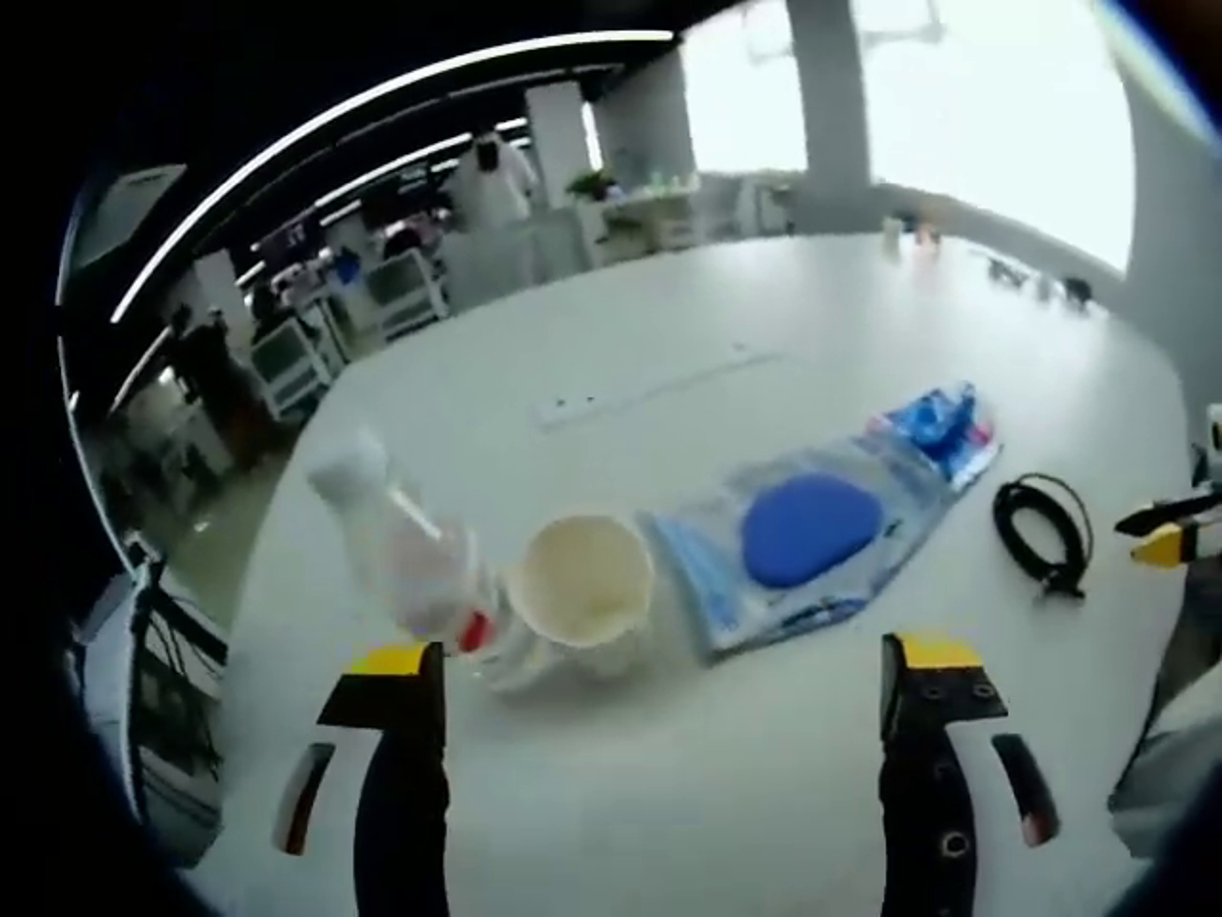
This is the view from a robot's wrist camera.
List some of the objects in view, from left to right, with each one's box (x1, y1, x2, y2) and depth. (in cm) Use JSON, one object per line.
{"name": "small bottle", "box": [307, 432, 502, 653], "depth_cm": 14.4}
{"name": "office chair", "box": [367, 248, 451, 344], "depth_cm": 198.2}
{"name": "white paper cup", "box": [504, 514, 655, 676], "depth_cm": 21.5}
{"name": "white power strip", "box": [535, 342, 777, 430], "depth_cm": 44.3}
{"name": "green potted plant", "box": [567, 168, 615, 203], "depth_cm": 267.8}
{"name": "blue plastic package", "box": [645, 384, 1001, 655], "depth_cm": 27.4}

